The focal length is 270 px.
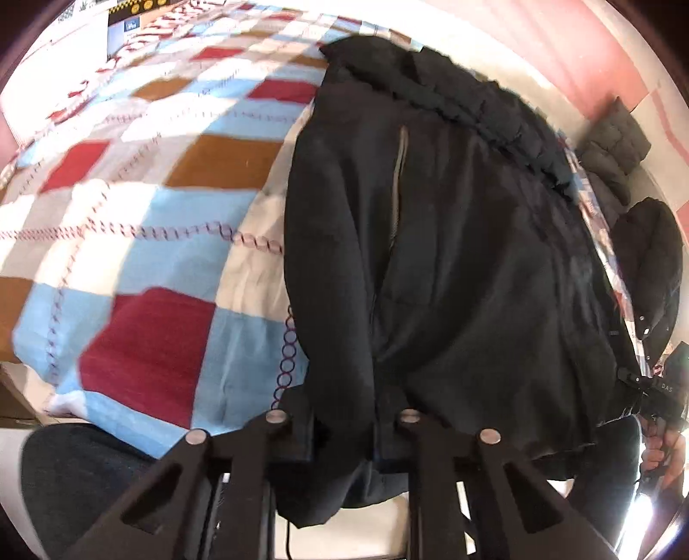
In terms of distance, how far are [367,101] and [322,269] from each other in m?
0.220

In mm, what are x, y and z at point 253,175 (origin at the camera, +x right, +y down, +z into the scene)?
(-71, -98, 193)

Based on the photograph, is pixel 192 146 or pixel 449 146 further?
pixel 449 146

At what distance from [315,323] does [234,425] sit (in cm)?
7.5

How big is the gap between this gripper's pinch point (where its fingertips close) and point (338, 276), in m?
0.047

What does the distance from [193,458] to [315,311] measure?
0.072 m

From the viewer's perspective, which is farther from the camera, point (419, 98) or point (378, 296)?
point (419, 98)

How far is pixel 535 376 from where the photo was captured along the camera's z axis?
0.501ft

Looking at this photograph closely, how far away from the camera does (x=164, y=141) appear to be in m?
0.183

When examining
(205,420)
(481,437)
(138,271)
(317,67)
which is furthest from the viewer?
(317,67)

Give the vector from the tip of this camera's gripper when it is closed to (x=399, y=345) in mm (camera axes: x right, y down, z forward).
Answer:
(34, -7, 17)

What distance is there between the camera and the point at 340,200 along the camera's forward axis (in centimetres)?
12.7

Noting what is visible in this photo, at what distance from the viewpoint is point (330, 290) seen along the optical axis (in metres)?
0.109

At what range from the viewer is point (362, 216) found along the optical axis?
15.3cm

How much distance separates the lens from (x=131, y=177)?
6.27 inches

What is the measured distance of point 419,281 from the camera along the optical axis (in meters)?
0.158

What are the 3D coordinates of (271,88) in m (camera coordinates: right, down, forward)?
(-0.088, -0.266, 0.256)

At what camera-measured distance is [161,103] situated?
200 millimetres

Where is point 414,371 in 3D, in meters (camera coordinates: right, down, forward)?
(0.042, 0.043, 0.145)

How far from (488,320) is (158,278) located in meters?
0.217

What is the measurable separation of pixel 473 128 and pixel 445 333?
1.031 feet

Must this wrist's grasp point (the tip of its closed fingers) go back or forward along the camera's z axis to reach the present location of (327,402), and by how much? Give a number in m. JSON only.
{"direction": "back", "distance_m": 0.039}

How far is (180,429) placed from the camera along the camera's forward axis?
112 mm

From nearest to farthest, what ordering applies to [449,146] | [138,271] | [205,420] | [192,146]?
1. [205,420]
2. [138,271]
3. [192,146]
4. [449,146]

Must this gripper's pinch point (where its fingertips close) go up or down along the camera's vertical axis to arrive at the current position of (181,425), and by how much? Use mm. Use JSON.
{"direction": "down", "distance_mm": 35}

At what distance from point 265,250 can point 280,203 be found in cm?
4.2
